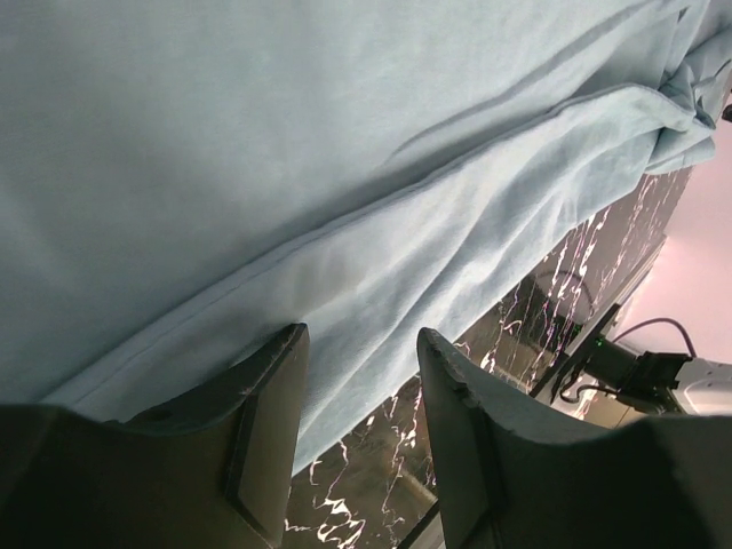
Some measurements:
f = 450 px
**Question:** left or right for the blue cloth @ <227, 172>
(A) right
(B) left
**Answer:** B

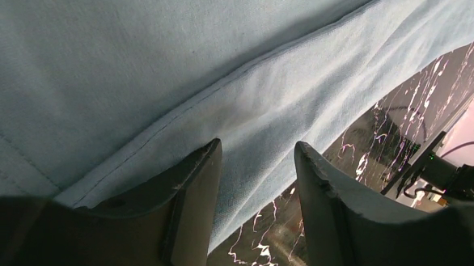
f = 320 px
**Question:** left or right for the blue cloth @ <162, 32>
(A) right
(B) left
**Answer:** B

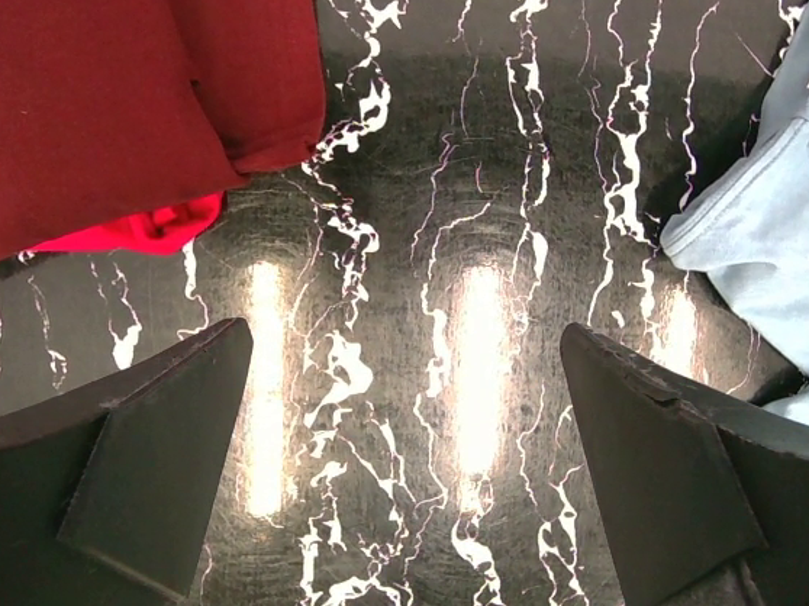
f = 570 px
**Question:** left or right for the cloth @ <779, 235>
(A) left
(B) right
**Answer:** B

